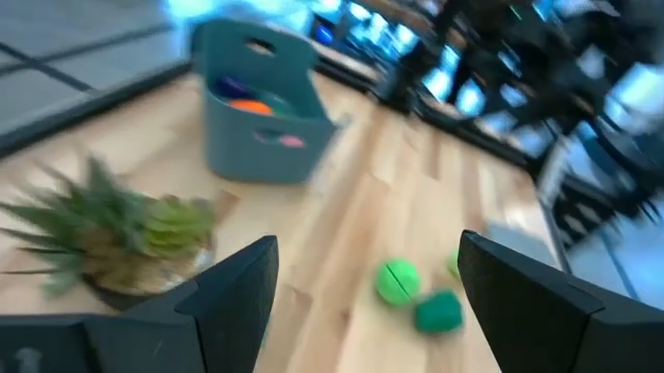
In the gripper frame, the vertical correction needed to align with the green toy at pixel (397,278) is 6.3 in down.
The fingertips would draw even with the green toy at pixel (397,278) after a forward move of 8.4 in.
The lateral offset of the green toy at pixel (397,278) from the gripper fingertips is 2.2 in right.
